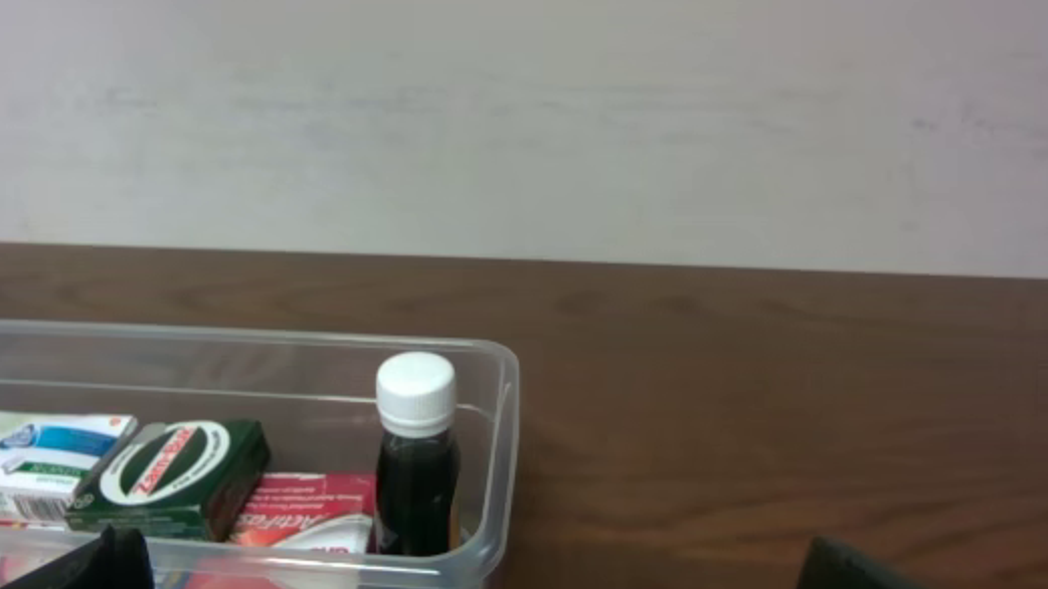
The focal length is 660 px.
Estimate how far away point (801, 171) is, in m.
0.538
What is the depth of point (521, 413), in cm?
41.3
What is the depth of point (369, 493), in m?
0.298
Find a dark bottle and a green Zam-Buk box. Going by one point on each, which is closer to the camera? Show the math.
Dark bottle: at (419, 467), depth: about 24.7 cm
Green Zam-Buk box: at (178, 481), depth: about 27.4 cm
Compare the depths: 24.7 < 27.4
Closer to the camera: dark bottle
